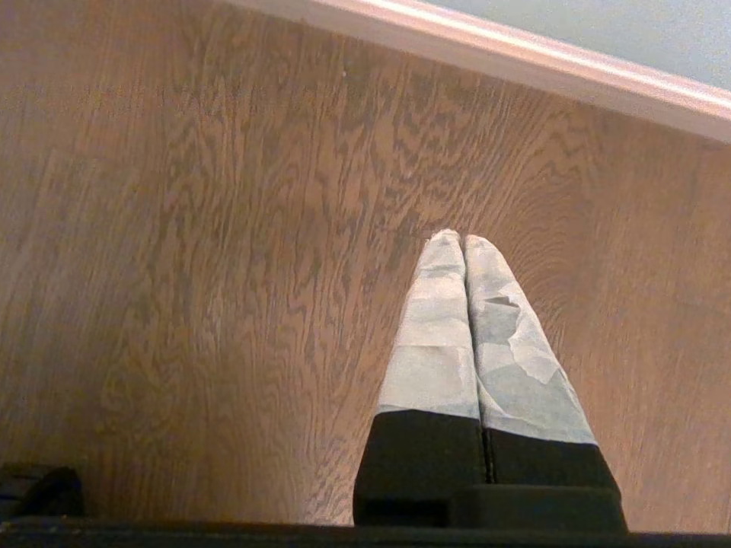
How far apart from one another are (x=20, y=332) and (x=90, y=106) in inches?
11.37

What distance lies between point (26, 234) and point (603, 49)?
2.343 feet

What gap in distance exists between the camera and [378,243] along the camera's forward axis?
2.069 feet

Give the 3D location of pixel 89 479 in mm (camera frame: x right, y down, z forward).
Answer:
(-335, 251, 627)

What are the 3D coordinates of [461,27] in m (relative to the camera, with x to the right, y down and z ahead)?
(0.110, -0.283, 0.549)

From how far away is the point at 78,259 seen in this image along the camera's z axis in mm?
632

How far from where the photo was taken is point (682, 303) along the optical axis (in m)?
0.636

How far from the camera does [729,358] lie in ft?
2.092

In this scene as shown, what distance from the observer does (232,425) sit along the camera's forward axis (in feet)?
2.061

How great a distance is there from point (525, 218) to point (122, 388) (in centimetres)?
55.4

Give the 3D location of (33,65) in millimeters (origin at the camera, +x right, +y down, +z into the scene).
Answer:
(-402, -255, 634)

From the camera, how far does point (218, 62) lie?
632mm

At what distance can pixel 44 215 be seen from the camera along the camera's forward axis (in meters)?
0.633

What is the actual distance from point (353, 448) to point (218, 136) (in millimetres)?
430

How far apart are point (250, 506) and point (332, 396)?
171mm

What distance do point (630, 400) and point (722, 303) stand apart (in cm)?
19.2

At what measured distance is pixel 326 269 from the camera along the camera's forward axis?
24.82 inches

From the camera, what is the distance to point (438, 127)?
0.630 metres
